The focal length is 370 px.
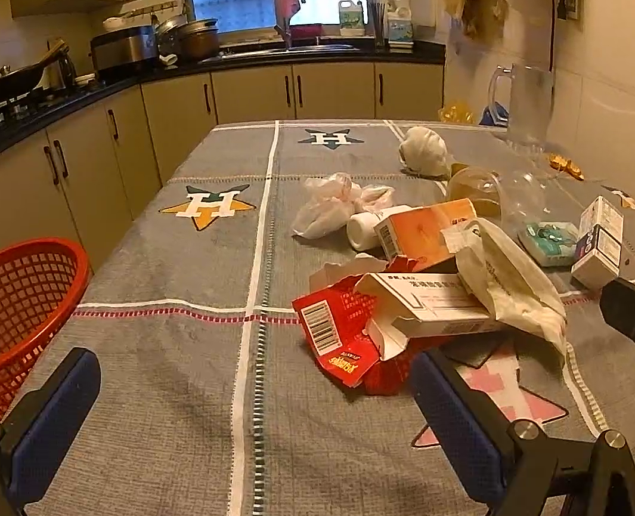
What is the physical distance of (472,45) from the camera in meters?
1.129

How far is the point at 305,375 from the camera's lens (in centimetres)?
20.3

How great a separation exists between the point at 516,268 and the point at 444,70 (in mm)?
1583

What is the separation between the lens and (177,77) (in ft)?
4.721

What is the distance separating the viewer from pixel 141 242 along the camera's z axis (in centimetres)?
30.9

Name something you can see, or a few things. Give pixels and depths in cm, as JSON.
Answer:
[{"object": "red basket", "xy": [3, 319], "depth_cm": 30.4}, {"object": "torn red carton", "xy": [337, 343], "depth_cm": 20.9}, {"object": "white carton", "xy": [432, 304], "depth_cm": 19.2}, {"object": "bench", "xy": [170, 420], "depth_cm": 17.0}]

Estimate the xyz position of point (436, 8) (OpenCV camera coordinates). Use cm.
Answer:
(60.8, -112.7, 135.1)

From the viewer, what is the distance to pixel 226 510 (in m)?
0.133

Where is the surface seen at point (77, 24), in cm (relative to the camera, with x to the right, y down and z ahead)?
(-135.5, -139.4, 148.7)

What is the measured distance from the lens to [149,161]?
1597 millimetres

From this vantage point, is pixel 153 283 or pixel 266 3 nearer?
pixel 153 283

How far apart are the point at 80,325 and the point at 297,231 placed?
0.627 ft

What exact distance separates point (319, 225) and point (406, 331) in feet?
0.471

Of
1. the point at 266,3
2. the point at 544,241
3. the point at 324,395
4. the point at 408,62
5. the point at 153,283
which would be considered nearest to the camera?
the point at 324,395

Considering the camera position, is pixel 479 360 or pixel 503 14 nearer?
pixel 479 360

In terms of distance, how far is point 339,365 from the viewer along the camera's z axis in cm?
19.8

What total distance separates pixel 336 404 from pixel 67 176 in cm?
117.7

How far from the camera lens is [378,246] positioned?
30.5 centimetres
